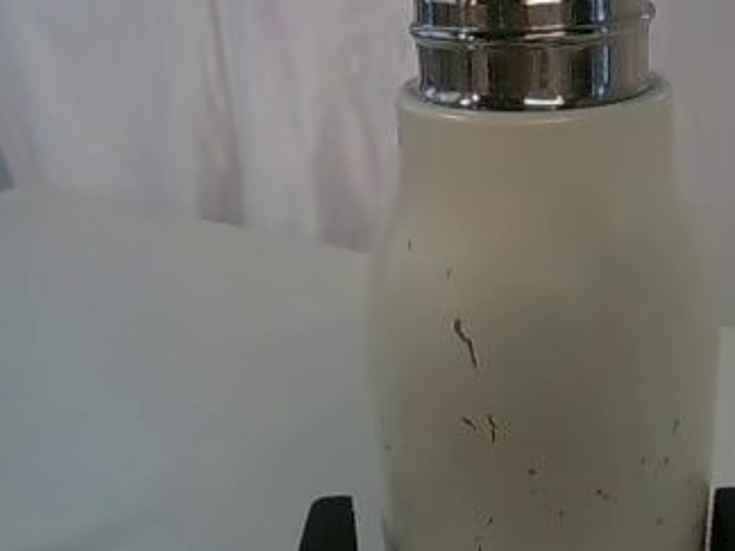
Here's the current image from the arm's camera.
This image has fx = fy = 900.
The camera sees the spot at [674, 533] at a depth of 16.1 centimetres.
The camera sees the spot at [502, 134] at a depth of 13.3 centimetres.
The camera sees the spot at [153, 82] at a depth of 78.0 centimetres.
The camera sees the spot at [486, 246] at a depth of 13.8 centimetres.
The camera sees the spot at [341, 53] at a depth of 64.4 centimetres.
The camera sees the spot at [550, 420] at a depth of 14.1 centimetres.
